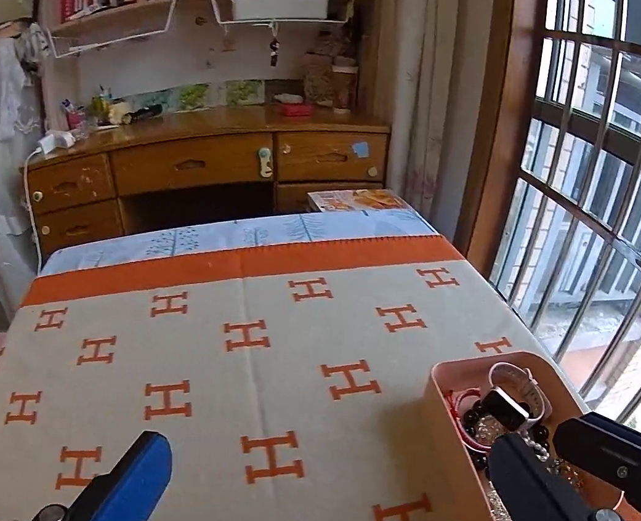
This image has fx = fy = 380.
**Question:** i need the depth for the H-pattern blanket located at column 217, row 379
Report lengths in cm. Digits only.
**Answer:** 33.5

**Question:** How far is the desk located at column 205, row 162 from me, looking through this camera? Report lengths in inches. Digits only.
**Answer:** 41.7

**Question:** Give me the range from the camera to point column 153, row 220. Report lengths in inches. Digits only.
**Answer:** 45.8

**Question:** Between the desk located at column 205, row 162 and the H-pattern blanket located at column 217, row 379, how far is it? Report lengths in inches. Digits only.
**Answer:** 34.0

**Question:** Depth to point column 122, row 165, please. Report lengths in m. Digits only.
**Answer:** 1.009

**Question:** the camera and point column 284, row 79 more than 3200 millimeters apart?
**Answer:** no

